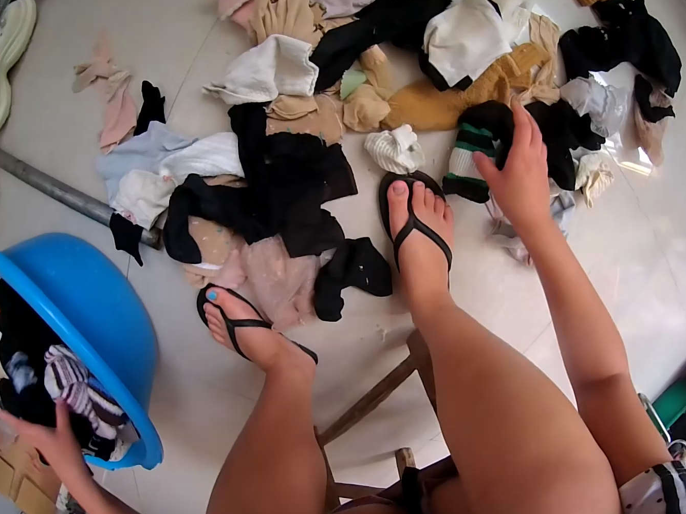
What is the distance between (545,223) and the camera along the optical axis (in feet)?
0.918

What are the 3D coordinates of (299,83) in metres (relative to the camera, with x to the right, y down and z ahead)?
(-0.053, -0.196, 0.319)

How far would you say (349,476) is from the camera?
69.4cm

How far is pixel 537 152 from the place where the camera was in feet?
0.999

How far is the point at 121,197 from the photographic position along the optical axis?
14.16 inches

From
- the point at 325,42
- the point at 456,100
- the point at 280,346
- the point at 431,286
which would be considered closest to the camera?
the point at 325,42

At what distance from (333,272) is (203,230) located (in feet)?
0.598

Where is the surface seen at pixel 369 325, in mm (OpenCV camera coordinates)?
(44, 118, 531)

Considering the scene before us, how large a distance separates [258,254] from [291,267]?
49 mm

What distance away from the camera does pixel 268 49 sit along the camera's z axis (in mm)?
285

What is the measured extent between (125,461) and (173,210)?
49.7 cm

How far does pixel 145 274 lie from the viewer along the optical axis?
46.4 cm

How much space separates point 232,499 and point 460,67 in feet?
1.680

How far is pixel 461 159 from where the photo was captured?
1.213ft

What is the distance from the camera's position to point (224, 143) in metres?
0.343

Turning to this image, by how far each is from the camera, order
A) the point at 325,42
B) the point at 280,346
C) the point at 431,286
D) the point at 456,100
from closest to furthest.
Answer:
1. the point at 325,42
2. the point at 456,100
3. the point at 431,286
4. the point at 280,346

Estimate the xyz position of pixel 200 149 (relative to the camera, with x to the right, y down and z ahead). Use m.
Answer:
(-0.175, -0.130, 0.340)

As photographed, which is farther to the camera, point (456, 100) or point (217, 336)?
point (217, 336)

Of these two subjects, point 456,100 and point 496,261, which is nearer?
point 456,100

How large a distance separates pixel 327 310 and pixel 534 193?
0.322 meters

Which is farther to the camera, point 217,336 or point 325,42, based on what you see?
point 217,336

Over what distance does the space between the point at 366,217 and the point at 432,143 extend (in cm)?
14.0

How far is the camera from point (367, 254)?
1.433 ft
